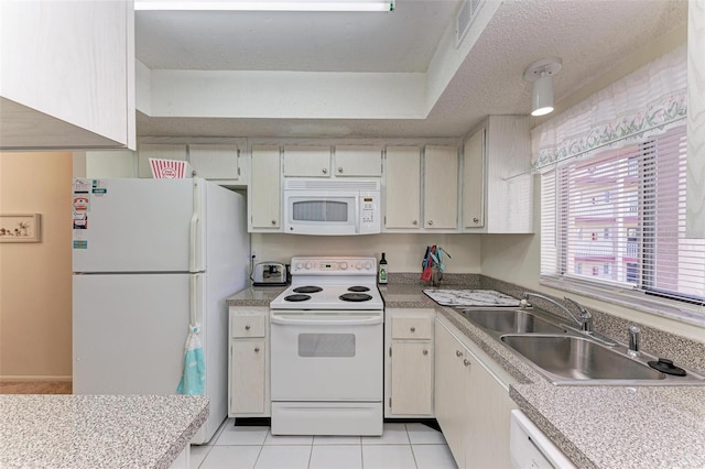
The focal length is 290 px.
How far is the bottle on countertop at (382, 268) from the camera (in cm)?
251.2
